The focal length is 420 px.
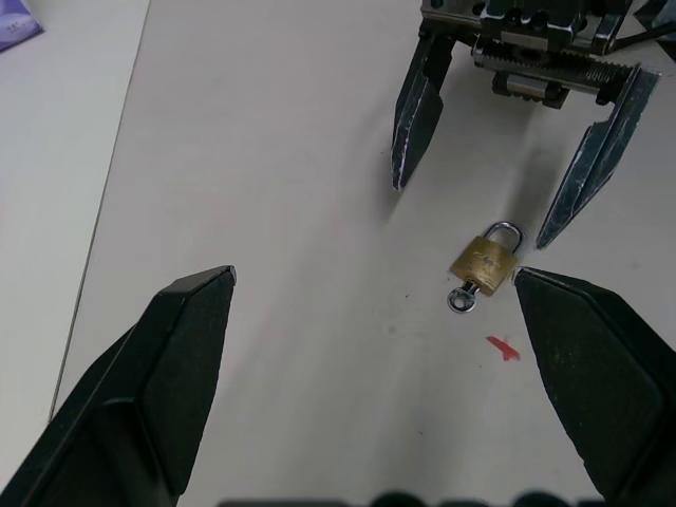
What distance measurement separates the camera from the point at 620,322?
0.07 metres

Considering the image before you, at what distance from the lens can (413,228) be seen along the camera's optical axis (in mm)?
217

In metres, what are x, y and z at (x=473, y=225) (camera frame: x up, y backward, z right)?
(0.015, -0.212, 0.069)

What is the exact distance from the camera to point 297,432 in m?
0.18

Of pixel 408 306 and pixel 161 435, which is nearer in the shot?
pixel 161 435

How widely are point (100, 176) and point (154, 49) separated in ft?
0.44

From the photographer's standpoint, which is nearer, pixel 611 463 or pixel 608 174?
pixel 611 463

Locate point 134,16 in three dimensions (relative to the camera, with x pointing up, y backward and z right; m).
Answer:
(0.216, -0.371, -0.184)

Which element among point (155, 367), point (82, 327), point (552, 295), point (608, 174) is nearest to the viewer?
point (155, 367)

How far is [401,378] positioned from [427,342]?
0.066 ft

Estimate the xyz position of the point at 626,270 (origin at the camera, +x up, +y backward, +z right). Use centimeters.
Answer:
(-0.7, -18.5, 13.0)

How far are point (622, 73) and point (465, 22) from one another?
0.205ft

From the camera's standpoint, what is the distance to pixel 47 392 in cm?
20.5

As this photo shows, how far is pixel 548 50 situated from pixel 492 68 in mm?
29

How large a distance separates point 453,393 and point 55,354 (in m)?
0.20

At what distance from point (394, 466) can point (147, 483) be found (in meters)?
0.12

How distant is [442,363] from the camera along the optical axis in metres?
0.18

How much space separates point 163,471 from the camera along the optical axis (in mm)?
65

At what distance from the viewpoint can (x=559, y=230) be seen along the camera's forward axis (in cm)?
16.0

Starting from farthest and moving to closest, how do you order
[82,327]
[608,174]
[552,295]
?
[82,327]
[608,174]
[552,295]

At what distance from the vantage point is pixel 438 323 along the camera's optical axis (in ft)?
0.63

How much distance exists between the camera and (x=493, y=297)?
0.636 feet

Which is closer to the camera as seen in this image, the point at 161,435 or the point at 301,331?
the point at 161,435
